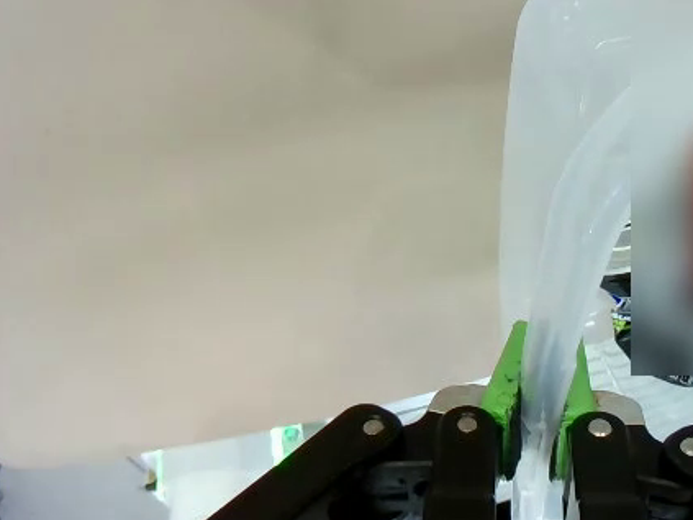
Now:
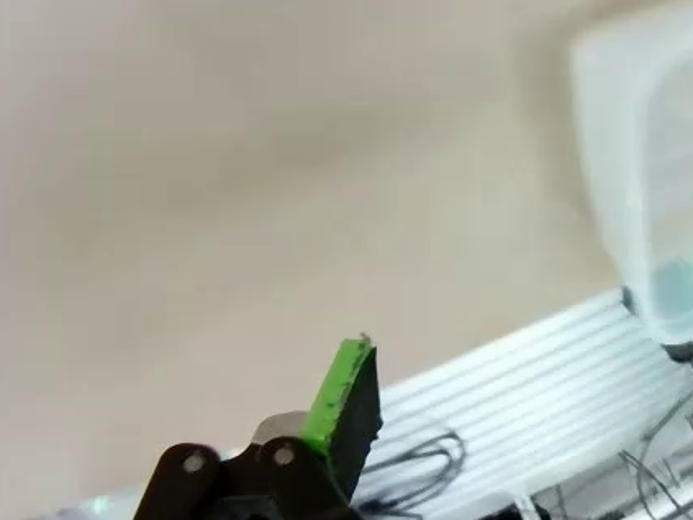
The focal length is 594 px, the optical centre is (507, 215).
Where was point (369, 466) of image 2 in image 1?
hidden
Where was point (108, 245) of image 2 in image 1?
[354, 176]
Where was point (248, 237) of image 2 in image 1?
[500, 194]
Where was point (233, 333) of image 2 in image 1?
[444, 287]
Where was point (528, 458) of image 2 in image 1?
hidden
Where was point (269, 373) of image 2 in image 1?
[459, 330]
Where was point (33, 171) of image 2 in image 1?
[294, 79]
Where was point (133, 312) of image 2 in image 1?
[350, 251]
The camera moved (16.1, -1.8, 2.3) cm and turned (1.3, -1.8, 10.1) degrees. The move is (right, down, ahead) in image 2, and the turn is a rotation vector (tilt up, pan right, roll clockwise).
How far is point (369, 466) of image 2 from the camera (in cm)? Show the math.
Same point in image 1: hidden, so can't triangulate
Depth ≈ 67.9 cm
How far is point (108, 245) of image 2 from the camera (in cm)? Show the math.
Same point in image 1: (354, 176)
Lens distortion: too large to triangulate
Depth ≈ 29.7 cm
